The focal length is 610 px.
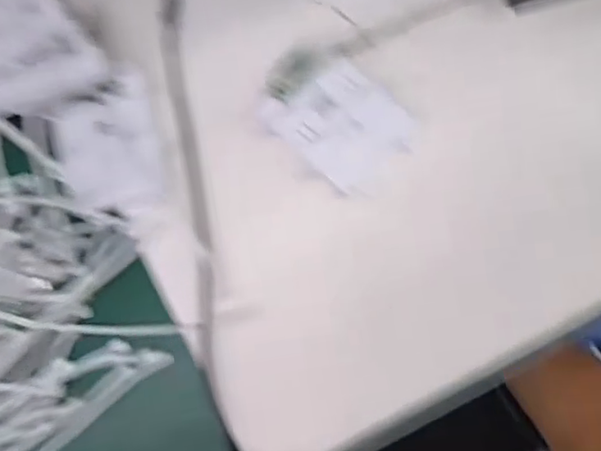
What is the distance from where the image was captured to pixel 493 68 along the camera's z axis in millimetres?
367

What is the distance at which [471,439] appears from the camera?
478 millimetres

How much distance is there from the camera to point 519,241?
0.36m

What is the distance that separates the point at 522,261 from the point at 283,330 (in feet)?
0.49

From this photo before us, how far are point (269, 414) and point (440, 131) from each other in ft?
0.65

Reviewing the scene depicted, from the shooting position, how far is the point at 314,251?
377 millimetres

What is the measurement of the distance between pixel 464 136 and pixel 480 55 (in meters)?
0.05

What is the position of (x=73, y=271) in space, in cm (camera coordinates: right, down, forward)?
(-13.4, 2.8, 36.1)

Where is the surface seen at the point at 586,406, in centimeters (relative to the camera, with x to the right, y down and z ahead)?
(18.7, 11.8, 38.7)

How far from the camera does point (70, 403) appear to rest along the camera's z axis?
0.35m

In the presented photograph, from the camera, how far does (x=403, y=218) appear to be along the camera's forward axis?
0.38 meters

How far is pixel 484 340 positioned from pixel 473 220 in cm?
7.5

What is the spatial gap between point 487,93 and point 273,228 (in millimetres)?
153

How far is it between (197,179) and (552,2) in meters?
0.23

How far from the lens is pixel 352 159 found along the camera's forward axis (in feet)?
1.16

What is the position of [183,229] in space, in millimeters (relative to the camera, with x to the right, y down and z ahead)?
(-68, 2, 356)

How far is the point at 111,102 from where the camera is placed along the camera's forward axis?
0.36 meters

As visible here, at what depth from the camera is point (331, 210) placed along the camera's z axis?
15.00 inches
